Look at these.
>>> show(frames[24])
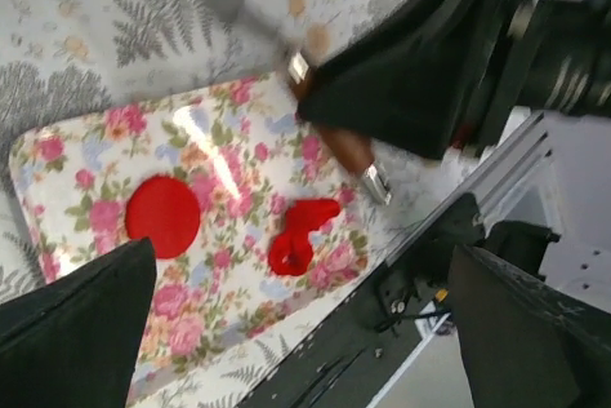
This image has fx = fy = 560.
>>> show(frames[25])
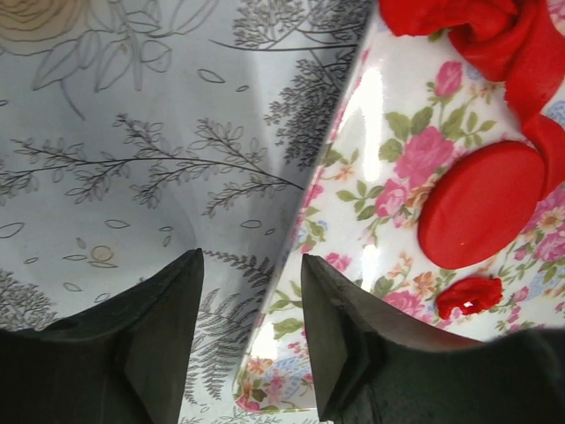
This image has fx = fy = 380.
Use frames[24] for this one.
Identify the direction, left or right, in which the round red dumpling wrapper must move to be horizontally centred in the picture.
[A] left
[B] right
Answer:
B
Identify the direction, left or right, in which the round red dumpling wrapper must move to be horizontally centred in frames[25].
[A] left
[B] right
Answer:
A
